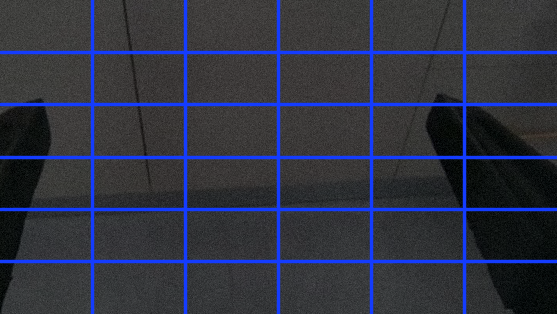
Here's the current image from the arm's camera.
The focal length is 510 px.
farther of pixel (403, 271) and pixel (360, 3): pixel (403, 271)
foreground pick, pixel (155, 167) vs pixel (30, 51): pixel (30, 51)
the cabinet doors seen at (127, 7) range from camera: 59.8 cm
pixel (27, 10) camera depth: 57.2 cm
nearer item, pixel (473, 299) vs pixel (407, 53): pixel (407, 53)
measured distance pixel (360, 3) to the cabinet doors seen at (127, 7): 28.9 cm
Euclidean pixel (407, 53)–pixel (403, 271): 37.7 cm
